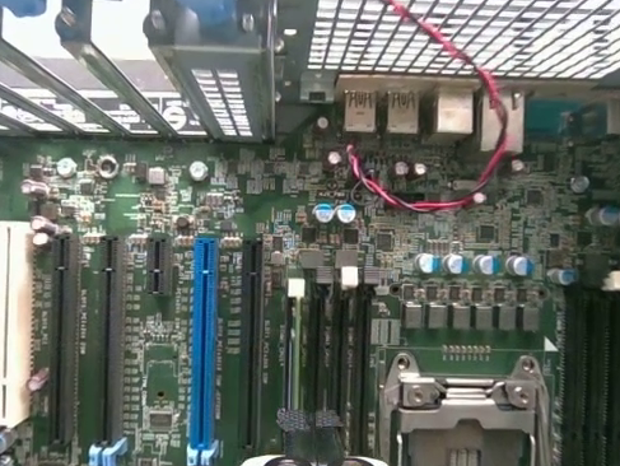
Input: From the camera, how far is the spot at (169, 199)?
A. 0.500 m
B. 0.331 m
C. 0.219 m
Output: C.
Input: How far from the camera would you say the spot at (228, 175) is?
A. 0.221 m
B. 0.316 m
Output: A.
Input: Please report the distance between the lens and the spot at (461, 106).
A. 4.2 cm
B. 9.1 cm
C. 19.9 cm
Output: C.
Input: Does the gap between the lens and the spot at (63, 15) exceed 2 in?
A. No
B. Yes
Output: B.
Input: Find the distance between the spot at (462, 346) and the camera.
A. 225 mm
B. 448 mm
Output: A.
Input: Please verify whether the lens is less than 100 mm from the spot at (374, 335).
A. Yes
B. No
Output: B.
